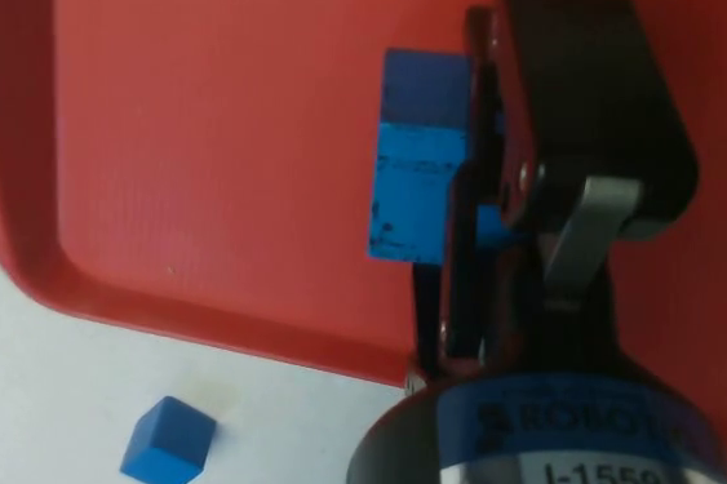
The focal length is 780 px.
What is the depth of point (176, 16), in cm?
25.3
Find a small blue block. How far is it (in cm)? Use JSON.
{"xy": [169, 444], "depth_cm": 35.8}
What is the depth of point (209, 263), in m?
0.318
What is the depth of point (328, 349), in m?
0.336
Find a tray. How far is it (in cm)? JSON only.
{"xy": [203, 125], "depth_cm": 27.8}
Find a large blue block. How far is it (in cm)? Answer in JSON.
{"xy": [421, 169], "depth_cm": 20.1}
